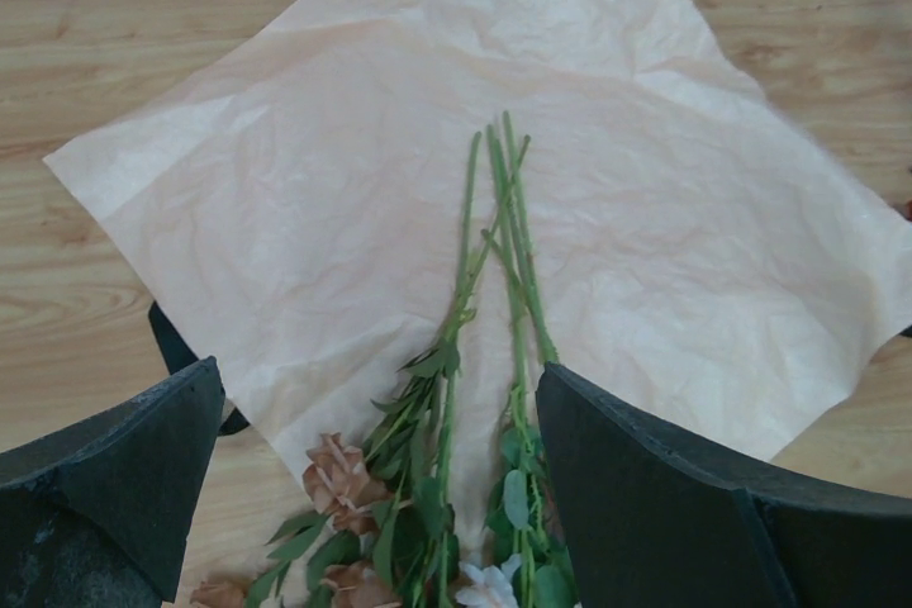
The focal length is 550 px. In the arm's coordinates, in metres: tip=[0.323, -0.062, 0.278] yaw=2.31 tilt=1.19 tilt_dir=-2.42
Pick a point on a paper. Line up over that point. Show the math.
Paper: at (269, 189)
Going straight down, the gripper lands at: (360, 440)
Error right in the image ≈ -0.077 m
Error up in the image ≈ 0.193 m
Image right, in the arm's axes = (cos(yaw), sin(yaw)) = (cos(2.31), sin(2.31)) = (-0.674, 0.739)
Image up, in the arm's axes = (-sin(yaw), cos(yaw)) = (-0.739, -0.674)
Move = error right · image right + error up · image up = -0.077 · (-0.674, 0.739) + 0.193 · (-0.739, -0.674) = (-0.091, -0.187) m
New position = tip + move = (0.323, -0.062) + (-0.091, -0.187) = (0.232, -0.249) m
Distance to move = √((-0.091)² + (-0.187)²) = 0.208 m
Lined up already (within 0.02 m)? 0.208 ≥ 0.02, so no
